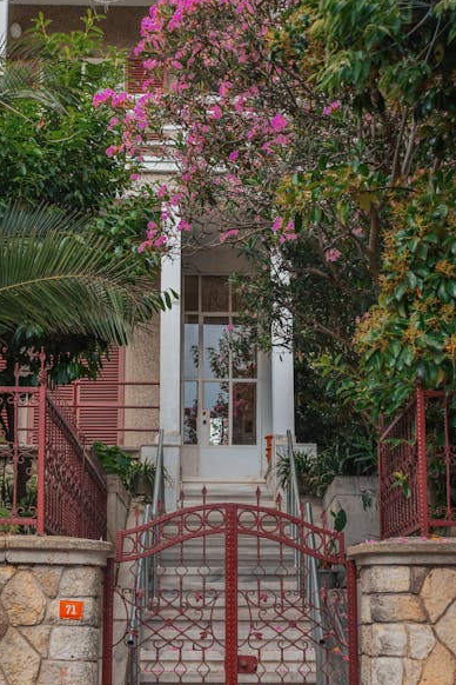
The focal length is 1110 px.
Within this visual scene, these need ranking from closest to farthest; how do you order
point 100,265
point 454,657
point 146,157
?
point 454,657 < point 100,265 < point 146,157

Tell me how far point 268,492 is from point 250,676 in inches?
157

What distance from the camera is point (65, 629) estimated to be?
628 cm

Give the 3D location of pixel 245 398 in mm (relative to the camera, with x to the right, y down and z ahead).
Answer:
(218, 717, 14198)

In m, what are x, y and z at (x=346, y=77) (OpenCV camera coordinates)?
(0.61, -1.38, 5.78)

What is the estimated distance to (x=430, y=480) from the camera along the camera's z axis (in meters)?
7.06

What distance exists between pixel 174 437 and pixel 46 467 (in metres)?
5.48

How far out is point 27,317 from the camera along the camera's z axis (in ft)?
24.9

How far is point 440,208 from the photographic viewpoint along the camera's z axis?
20.7ft

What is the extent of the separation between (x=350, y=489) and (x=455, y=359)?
4.66 metres

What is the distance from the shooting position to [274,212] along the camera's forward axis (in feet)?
29.8

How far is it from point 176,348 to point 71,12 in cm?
555

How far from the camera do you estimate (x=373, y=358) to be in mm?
6445

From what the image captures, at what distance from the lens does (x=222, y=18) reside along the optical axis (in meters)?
8.76

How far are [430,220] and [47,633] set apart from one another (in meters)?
3.22

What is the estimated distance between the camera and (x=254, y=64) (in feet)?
28.8

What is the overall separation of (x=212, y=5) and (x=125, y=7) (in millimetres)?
7009

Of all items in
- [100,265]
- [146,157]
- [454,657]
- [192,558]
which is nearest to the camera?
[454,657]

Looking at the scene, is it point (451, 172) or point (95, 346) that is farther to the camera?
point (95, 346)

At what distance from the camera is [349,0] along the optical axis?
547cm

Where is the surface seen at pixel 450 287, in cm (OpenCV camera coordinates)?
(124, -30, 620)

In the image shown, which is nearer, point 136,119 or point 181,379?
point 136,119
